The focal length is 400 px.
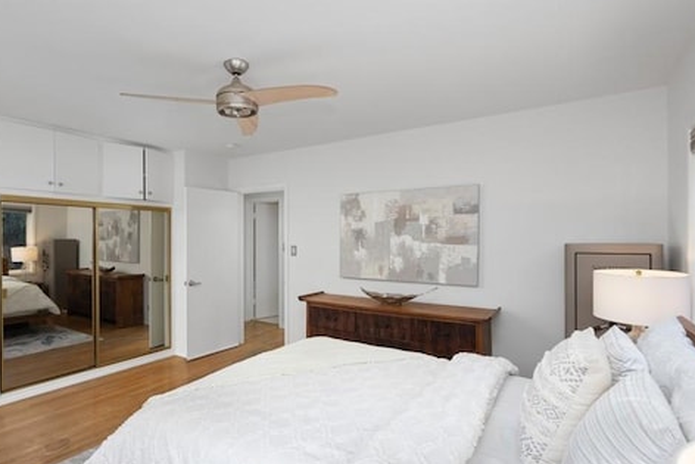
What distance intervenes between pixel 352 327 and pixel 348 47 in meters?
2.40

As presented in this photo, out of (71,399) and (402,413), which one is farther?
(71,399)

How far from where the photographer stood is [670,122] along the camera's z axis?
2.99 m

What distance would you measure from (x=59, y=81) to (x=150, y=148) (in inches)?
71.2

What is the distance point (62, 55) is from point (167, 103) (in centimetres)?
86

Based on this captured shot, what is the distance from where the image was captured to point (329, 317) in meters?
3.87

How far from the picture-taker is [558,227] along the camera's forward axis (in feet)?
11.1

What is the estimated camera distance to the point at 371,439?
134cm

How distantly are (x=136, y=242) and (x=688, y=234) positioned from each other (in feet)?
15.1

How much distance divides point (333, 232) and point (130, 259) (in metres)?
2.24

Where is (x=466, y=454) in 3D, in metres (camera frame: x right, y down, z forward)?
(0.39, 0.74, 1.33)

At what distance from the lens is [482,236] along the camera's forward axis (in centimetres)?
367

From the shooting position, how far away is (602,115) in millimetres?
3276

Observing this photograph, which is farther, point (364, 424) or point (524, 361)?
point (524, 361)

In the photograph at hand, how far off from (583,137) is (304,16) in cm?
246

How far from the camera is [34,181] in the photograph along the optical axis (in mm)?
3330

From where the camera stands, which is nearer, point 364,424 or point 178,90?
point 364,424

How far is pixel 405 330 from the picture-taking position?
11.4 ft

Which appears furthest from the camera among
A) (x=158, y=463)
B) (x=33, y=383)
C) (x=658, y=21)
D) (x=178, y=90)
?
(x=33, y=383)

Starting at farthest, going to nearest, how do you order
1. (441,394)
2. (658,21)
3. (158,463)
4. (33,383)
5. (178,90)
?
(33,383) > (178,90) > (658,21) > (441,394) > (158,463)

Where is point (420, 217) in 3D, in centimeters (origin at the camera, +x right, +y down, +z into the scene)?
(67, -13, 391)

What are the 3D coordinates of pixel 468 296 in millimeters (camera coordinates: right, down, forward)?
(1072, 595, 3698)

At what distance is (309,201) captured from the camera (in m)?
4.57
